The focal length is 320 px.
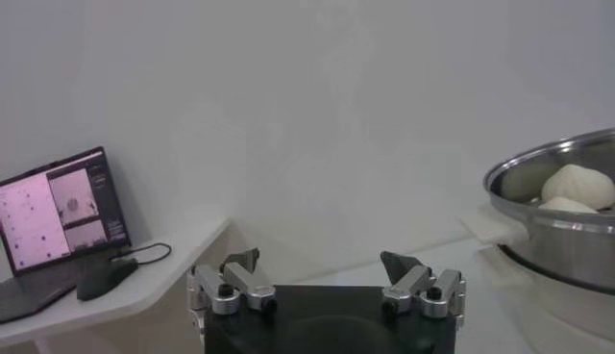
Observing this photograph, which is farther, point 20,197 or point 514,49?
point 20,197

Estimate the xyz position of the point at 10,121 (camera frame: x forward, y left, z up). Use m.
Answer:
(0.788, 0.752, 0.142)

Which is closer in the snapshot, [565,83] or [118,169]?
[565,83]

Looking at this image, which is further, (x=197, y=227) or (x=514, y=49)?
(x=197, y=227)

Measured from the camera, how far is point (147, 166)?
2.507 ft

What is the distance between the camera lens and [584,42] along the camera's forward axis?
60.2 cm

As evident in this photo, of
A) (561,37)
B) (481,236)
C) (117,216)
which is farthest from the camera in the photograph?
(117,216)

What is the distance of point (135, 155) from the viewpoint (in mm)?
763

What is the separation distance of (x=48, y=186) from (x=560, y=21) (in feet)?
3.902

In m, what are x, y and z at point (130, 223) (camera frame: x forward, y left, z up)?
(0.795, 0.453, -0.115)

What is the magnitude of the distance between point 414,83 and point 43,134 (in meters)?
0.899

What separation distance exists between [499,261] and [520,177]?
145 mm

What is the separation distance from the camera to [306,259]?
0.758m

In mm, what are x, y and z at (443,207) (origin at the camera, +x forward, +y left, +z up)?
(702, -299, -64)

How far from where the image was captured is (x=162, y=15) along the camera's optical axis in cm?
69.3

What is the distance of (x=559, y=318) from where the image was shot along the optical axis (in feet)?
1.079

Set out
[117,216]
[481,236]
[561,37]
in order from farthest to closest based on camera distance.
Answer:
[117,216]
[561,37]
[481,236]

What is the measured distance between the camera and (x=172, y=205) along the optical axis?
0.773 m

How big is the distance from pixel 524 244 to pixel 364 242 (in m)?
0.426

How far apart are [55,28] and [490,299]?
1.060m

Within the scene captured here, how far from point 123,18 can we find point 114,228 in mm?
485

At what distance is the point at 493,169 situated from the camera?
44.1 centimetres

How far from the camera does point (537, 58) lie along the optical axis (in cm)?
62.1
